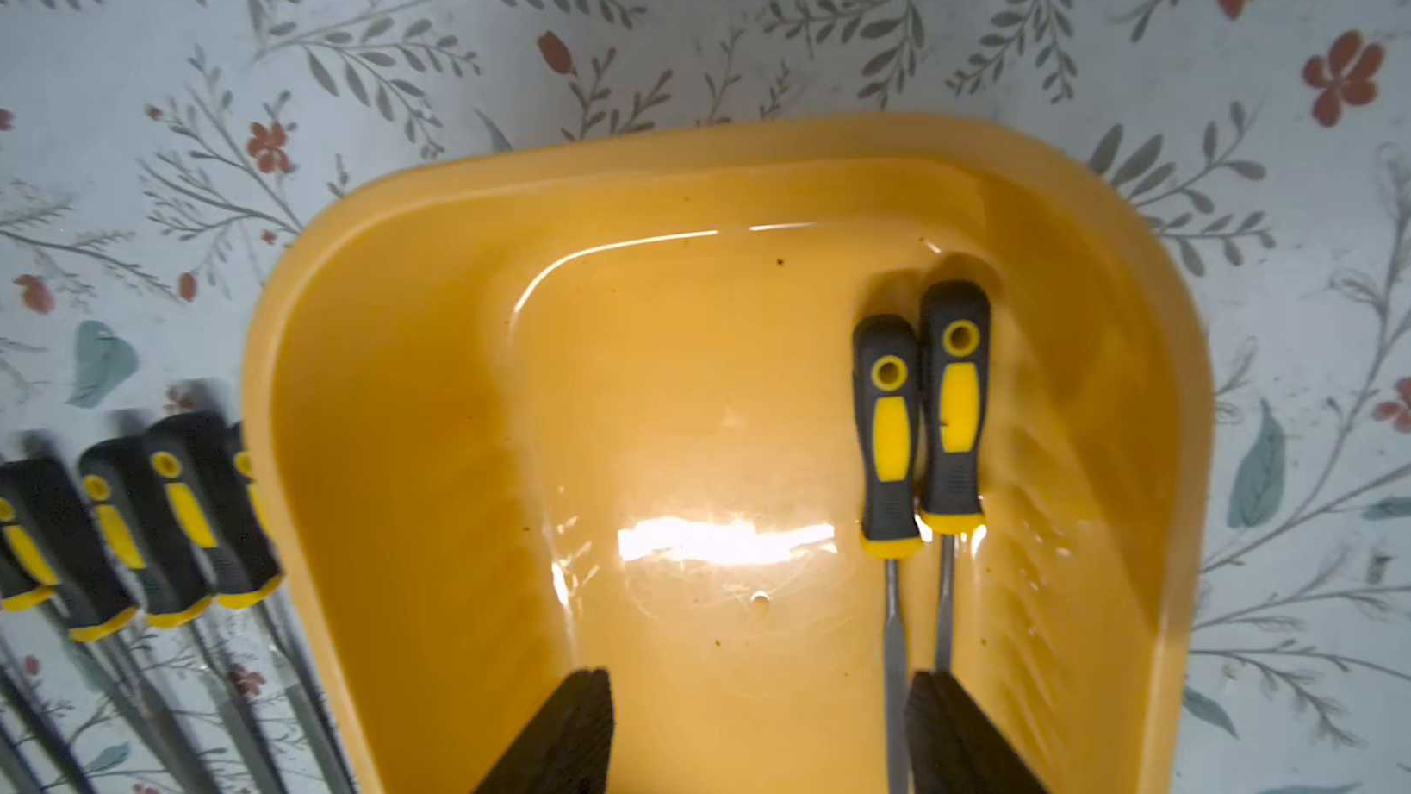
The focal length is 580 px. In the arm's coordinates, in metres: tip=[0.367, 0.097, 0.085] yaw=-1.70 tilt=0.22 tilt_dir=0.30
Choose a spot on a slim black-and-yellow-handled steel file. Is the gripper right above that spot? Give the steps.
Slim black-and-yellow-handled steel file: at (954, 303)
Spot straight below the gripper: (792, 485)
Offset right in the picture: about 0.038 m
Offset up in the picture: about 0.052 m
Picture right, in the arm's axes = (cos(yaw), sin(yaw)) = (cos(-1.70), sin(-1.70)) = (-0.129, -0.992)
Picture up, in the arm's axes = (-sin(yaw), cos(yaw)) = (0.992, -0.129)
Move = offset right * picture right + offset up * picture up = 0.038 * (-0.129, -0.992) + 0.052 * (0.992, -0.129) = (0.047, -0.044) m
Target = tip + move = (0.367, 0.097) + (0.047, -0.044) = (0.414, 0.053) m
Length of the move = sqrt(0.047^2 + (-0.044)^2) = 0.064 m
Lined up (within 0.02 m)? 0.064 >= 0.02, so no
